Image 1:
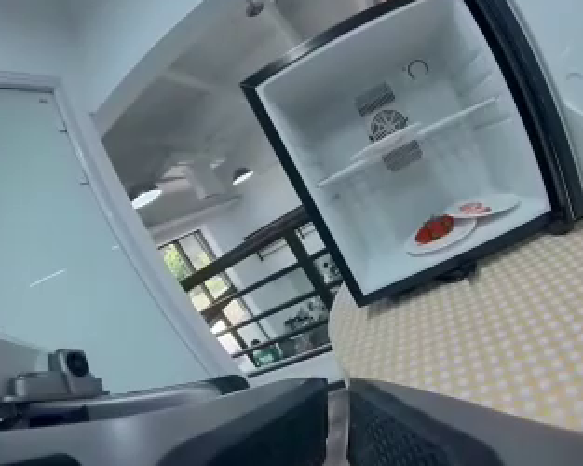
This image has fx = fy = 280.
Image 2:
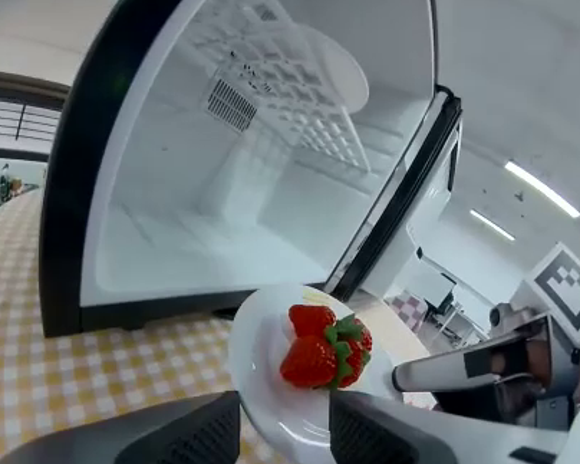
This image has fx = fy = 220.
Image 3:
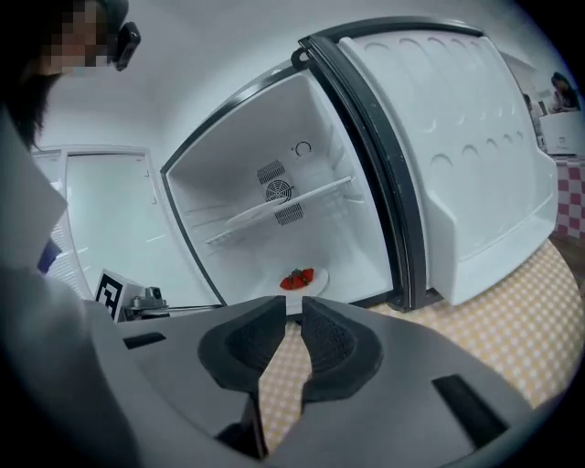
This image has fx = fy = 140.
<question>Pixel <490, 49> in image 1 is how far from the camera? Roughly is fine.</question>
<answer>34 cm</answer>
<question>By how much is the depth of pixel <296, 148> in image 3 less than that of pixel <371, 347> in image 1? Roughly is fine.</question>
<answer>7 cm</answer>
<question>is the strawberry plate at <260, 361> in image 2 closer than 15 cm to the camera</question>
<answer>yes</answer>
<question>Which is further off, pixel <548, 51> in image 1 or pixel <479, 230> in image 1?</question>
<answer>pixel <479, 230> in image 1</answer>
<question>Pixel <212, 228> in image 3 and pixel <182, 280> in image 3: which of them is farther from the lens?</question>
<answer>pixel <182, 280> in image 3</answer>
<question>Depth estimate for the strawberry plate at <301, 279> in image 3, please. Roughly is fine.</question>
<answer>33 cm</answer>
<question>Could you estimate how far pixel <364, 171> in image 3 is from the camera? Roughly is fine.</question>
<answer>18 cm</answer>
